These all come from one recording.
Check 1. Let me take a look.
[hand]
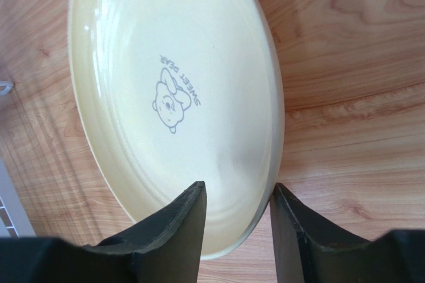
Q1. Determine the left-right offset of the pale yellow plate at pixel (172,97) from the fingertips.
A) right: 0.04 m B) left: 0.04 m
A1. B) left: 0.04 m

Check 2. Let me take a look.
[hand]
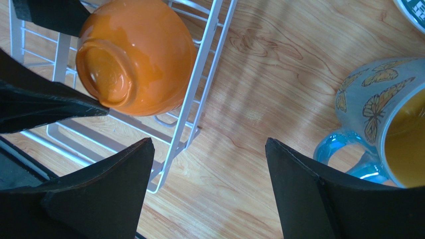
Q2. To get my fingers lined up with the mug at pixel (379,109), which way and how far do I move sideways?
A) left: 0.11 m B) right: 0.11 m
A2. B) right: 0.11 m

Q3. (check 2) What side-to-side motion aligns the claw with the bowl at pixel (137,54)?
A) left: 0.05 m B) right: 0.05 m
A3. A) left: 0.05 m

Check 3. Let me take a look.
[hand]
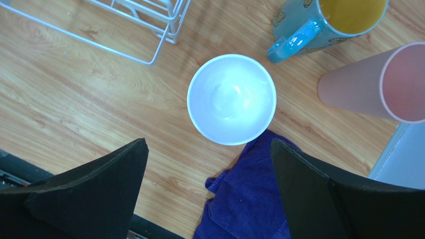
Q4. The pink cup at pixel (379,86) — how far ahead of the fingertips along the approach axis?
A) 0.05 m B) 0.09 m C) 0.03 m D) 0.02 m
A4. B) 0.09 m

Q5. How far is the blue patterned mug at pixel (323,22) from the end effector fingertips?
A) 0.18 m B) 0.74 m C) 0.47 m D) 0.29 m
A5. A) 0.18 m

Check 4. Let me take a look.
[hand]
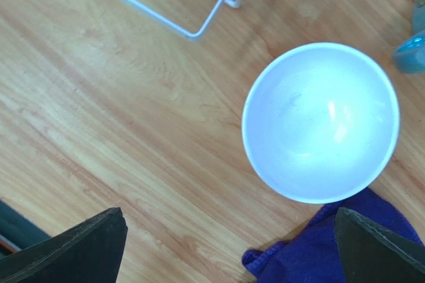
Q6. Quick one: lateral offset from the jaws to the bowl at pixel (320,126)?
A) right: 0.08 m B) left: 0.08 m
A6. A) right: 0.08 m

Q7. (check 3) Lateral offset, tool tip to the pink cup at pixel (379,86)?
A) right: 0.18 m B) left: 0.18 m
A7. A) right: 0.18 m

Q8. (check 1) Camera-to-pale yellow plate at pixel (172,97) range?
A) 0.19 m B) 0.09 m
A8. A) 0.19 m

